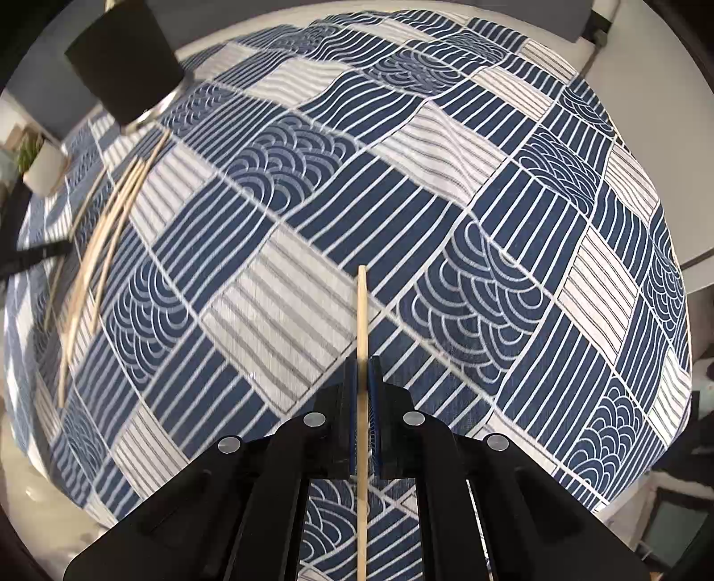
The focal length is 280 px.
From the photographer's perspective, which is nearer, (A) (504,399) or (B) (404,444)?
(B) (404,444)

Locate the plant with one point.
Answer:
[41,168]

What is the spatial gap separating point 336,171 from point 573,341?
0.179 meters

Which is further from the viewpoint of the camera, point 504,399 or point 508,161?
point 508,161

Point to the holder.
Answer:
[125,72]

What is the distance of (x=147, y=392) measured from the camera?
13.1cm

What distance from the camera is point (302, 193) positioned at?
0.502 ft

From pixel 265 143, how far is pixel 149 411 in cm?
19.8

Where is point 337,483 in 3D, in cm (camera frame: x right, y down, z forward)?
(-1.0, 9.5, 11.7)

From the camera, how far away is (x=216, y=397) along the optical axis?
13.0 centimetres

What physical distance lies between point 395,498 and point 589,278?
0.180 meters

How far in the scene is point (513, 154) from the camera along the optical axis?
0.509 ft

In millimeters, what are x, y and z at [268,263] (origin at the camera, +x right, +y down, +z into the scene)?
(-48, -19, 145)

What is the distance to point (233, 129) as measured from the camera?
0.561 feet

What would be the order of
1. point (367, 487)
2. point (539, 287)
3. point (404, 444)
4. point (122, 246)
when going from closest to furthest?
point (404, 444)
point (367, 487)
point (539, 287)
point (122, 246)

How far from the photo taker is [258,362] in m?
0.133

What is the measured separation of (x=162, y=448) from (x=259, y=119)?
9.62 inches

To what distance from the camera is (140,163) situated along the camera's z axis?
0.568 feet

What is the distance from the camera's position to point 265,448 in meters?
0.067
